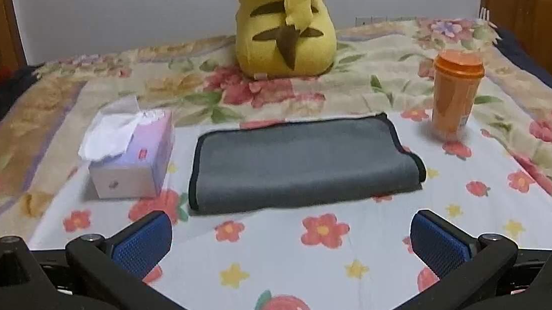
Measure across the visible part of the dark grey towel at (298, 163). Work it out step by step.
True size ≈ 29.6 cm
Opposite edges: (191, 174), (411, 153)
Size in the image = √((411 - 191)² + (174 - 153)²) = 221 px
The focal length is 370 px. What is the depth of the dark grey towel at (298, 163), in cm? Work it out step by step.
Depth = focal length × true size / size in the image = 370 × 29.6 / 221 = 49.6 cm
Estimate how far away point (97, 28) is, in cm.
163.3
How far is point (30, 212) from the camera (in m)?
0.432
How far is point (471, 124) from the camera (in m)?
0.609
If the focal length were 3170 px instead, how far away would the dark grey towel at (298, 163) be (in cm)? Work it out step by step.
Depth = focal length × true size / size in the image = 3170 × 29.6 / 221 = 424.6 cm
